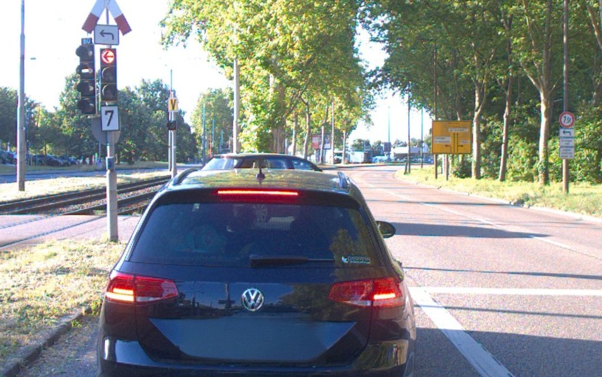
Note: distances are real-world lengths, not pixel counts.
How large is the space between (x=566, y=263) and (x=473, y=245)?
3.20 metres

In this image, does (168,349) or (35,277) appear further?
(35,277)

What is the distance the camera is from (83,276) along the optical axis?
37.4ft

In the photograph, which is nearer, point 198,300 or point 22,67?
point 198,300

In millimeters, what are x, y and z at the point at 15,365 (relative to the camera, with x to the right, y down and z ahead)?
(-2002, 1180, 6745)

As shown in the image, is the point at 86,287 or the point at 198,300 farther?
the point at 86,287

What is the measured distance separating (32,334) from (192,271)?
3.47m

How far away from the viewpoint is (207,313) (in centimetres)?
468

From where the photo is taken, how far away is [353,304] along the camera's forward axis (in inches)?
188

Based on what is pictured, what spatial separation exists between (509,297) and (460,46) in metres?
67.9

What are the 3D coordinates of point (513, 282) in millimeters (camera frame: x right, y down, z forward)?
(2773, 1161, 12518)

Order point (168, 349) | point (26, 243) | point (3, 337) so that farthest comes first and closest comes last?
point (26, 243), point (3, 337), point (168, 349)

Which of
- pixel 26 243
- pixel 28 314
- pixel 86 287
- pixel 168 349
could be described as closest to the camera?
pixel 168 349

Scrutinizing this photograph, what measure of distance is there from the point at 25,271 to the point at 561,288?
6.65m

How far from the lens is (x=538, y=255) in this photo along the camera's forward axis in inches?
643

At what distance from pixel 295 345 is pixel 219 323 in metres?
0.39

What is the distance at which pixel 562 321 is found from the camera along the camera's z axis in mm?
9410

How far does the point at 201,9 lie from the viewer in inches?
2071

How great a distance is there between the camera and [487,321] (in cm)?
927

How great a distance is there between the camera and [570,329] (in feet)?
29.9

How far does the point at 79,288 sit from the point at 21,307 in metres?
1.65

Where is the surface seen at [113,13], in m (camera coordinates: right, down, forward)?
(-3.02, -2.68, 15.38)

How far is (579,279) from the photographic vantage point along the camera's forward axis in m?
13.0
